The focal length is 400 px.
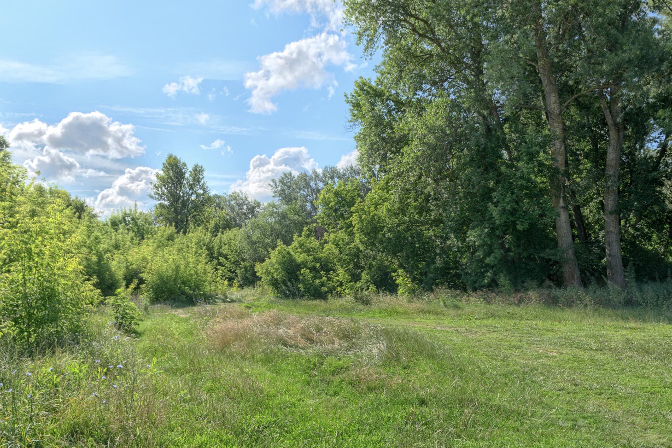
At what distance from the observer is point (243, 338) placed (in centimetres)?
838

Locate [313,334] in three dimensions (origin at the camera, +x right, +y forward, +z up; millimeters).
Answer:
(-487, 8592, -2379)

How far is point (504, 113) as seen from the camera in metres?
19.0

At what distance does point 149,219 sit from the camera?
139 feet

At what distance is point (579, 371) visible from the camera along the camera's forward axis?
21.7 ft

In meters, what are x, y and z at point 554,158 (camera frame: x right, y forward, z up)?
(8.87, 16.56, 2.66)

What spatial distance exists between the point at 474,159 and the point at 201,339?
44.9ft

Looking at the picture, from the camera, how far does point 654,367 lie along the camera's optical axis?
678 cm

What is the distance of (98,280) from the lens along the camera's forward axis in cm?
1911

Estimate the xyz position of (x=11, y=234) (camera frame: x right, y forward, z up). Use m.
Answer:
(-5.47, 6.69, -0.17)

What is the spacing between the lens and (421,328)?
35.3 ft

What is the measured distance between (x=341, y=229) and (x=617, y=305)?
1441 centimetres

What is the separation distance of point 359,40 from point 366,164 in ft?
21.0

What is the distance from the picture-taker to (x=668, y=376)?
20.7 feet

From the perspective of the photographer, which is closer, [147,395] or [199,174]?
[147,395]

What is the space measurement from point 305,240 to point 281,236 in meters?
14.2

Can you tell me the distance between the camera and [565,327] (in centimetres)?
1035

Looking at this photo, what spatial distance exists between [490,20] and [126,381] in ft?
56.4

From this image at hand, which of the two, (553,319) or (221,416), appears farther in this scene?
(553,319)

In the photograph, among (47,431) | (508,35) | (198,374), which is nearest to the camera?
(47,431)

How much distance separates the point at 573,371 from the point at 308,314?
7.70 meters

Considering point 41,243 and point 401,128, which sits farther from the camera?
point 401,128

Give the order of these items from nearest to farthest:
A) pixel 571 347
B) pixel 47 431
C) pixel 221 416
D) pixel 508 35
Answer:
pixel 47 431, pixel 221 416, pixel 571 347, pixel 508 35
